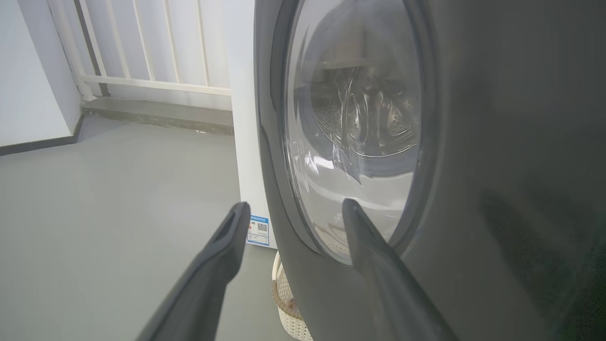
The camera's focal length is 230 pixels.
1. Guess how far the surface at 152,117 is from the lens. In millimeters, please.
It's 1266 mm away.
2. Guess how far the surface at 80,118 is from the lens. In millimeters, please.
It's 1225 mm away.
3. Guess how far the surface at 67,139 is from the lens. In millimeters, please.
It's 1048 mm away.
